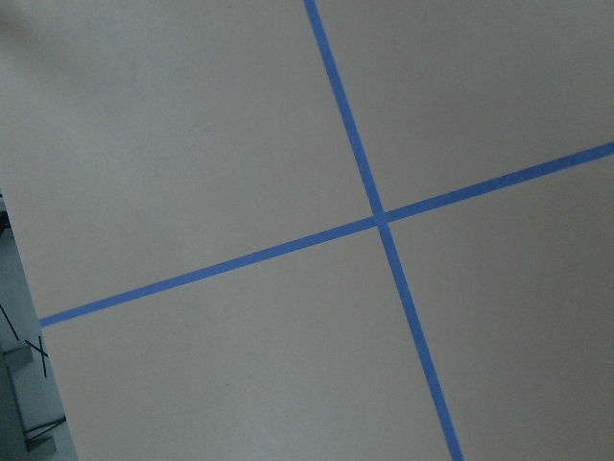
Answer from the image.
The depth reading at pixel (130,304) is 46.8 cm.
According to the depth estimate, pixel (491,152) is 37.8 cm from the camera.
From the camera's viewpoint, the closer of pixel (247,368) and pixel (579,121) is pixel (579,121).
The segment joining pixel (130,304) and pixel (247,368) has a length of 14.2 cm.
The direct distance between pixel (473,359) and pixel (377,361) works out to 8.3 cm.
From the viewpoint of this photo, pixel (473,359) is 38.9 cm away.
